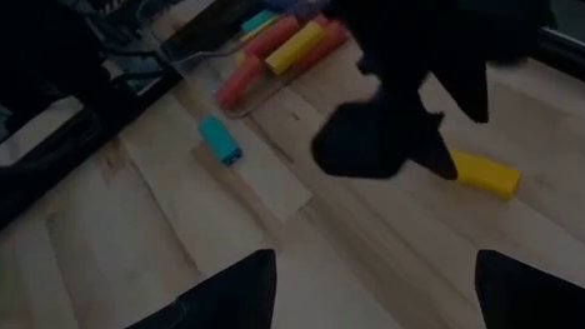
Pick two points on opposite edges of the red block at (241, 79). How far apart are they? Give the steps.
Real size: about 7.6 cm
Endpoints: (220, 106), (258, 58)
Size in the image = sqrt((258 - 220)^2 + (106 - 58)^2) = 61 px
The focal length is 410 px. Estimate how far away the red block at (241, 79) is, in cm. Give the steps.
Distance from the camera = focal length * real size / size in the image = 410 * 7.6 / 61 = 51.1 cm
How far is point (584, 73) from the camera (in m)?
0.37
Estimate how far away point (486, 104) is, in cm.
31.1
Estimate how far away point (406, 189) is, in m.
0.38
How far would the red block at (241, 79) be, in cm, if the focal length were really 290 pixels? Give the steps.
Distance from the camera = focal length * real size / size in the image = 290 * 7.6 / 61 = 36.1 cm
